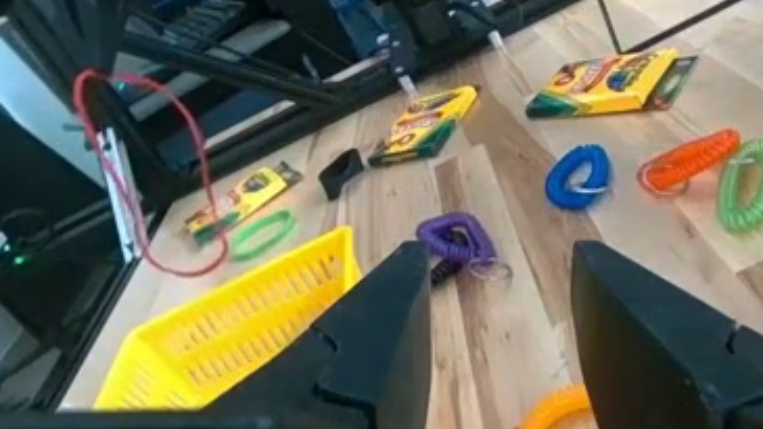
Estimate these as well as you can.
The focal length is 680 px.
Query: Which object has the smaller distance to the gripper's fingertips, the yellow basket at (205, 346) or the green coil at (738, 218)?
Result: green coil
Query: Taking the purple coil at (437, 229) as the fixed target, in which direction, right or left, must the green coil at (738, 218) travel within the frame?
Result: left
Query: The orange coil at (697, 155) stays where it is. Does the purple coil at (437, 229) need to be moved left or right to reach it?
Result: right
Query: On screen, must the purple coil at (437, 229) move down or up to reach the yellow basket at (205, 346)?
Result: down
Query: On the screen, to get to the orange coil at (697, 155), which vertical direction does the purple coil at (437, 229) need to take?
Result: up
